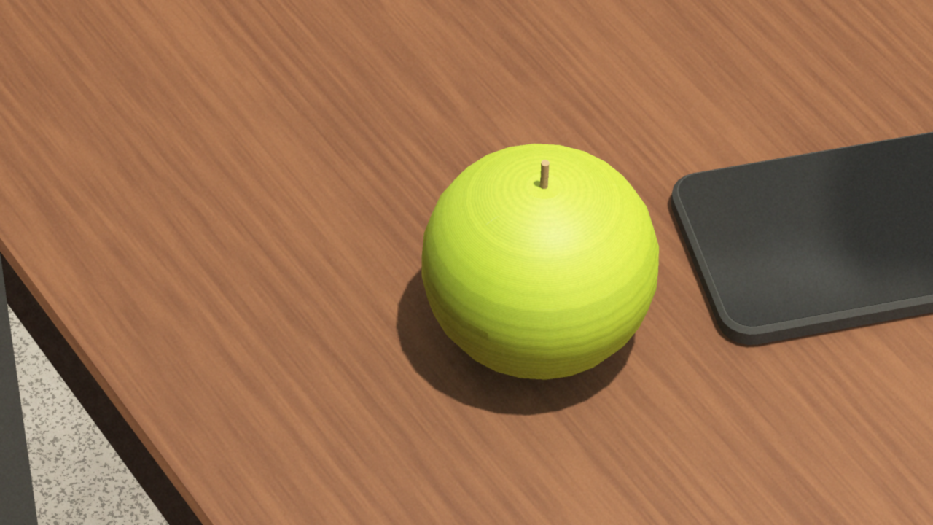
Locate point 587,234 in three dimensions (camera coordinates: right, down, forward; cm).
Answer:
(3.6, -0.8, 92.9)

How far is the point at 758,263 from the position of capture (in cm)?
99.6

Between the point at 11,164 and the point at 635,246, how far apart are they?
0.728ft

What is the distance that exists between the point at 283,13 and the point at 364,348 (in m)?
0.154

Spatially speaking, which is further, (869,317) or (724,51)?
(724,51)

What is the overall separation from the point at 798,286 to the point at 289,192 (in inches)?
6.65

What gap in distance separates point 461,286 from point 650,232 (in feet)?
0.201

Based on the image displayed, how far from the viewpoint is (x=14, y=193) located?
1.021 m

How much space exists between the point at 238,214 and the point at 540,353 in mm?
132

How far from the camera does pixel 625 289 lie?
36.83 inches

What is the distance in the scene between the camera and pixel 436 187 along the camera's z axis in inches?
40.40

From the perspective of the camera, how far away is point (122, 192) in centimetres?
102.3

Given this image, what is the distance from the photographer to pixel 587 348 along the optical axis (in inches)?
36.99

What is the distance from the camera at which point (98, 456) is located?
1.720m

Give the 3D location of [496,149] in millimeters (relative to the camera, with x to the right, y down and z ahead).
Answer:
(10, -38, 1038)

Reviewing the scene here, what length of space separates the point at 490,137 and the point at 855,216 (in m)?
0.124

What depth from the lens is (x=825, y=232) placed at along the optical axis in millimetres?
1005

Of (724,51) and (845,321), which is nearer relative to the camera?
(845,321)

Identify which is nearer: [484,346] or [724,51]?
[484,346]

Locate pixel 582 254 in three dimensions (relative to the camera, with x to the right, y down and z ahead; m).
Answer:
(0.034, -0.002, 0.927)

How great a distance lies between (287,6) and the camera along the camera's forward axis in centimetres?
108.2
